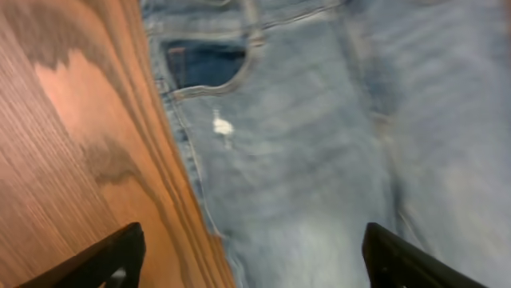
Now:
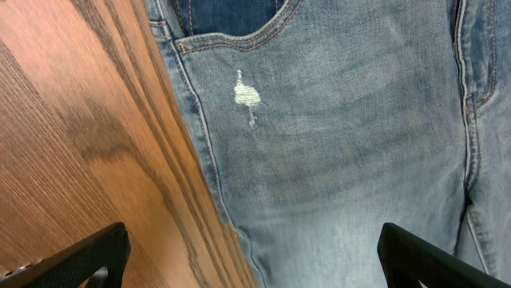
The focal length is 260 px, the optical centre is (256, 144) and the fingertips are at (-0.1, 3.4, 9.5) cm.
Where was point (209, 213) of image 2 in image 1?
[197, 224]
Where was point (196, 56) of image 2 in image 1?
[186, 101]
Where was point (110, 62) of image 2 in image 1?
[124, 110]
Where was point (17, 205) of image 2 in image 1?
[35, 228]
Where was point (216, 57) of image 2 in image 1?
[200, 101]
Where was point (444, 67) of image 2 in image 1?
[356, 102]
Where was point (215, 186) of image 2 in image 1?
[201, 197]
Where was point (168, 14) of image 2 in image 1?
[167, 75]
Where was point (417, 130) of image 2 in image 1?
[348, 146]
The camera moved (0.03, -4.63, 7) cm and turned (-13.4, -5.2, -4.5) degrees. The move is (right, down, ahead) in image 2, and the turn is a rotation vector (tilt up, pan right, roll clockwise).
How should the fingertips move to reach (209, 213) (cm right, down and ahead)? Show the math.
In image 1: (197, 224)
Lens distortion: small
Without the rotation = (197, 224) rotated by (13.4, 5.2, 4.5) degrees = (220, 156)
Shift in y = 156 - 213 = -57 px
Pixels from centre = 156 - 144 = 12 px
Depth = (focal length · move down - pixels from centre · move ahead) / shift = (260 · (-4.63) - 12 · 7) / (-57) = (-1203.8 - 84) / (-57) = -1287.8 / (-57) = 22.6 cm
Right of the camera = (x - centre x) · depth / focal length = (209 - 256) · 22.6 / 260 = -4.1 cm
Down from the camera = (y - centre y) · depth / focal length = (213 - 144) · 22.6 / 260 = 6.0 cm
From the fingertips = (right, down, depth) - fingertips = (-4.1, 6.0, 22.6) - (-0.1, 3.4, 9.5) = (-4.0, 2.6, 13.1) cm
Is that point where the fingertips would close? no
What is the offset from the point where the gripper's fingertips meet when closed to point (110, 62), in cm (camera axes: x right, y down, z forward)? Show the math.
In image 1: (124, 110)
Lens distortion: small
Without the rotation = (124, 110) rotated by (13.4, 5.2, 4.5) degrees = (151, 38)
Shift in x = 151 - 110 = 41 px
Pixels from centre = 151 - 256 = -105 px
Depth = (focal length · move right - pixels from centre · move ahead) / shift = (260 · 0.03 - (-105) · 7) / 41 = (7.8 - (-735)) / 41 = 742.8 / 41 = 18.1 cm
Right of the camera = (x - centre x) · depth / focal length = (110 - 256) · 18.1 / 260 = -10.2 cm
Down from the camera = (y - centre y) · depth / focal length = (62 - 144) · 18.1 / 260 = -5.7 cm
From the fingertips = (right, down, depth) - fingertips = (-10.2, -5.7, 18.1) - (-0.1, 3.4, 9.5) = (-10.1, -9.1, 8.6) cm
Is that point where the fingertips would close? no
